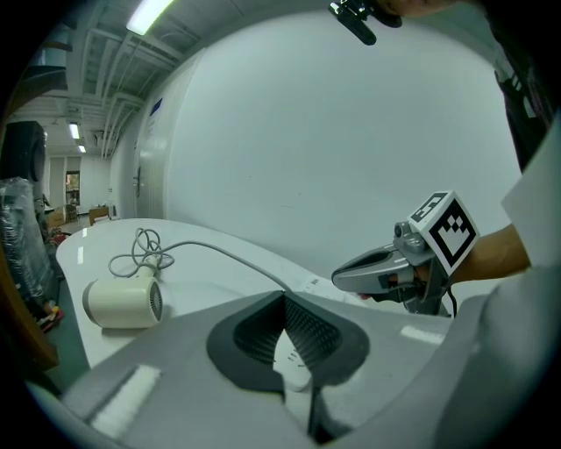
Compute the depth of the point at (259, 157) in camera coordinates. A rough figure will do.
44 cm.
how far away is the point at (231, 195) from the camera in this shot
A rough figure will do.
51 cm.
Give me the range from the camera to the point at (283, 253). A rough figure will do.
46 cm.
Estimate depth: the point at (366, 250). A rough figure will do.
37 cm.
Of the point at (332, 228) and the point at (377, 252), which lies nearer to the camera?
The point at (377, 252).
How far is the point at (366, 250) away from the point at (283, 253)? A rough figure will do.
28 cm.
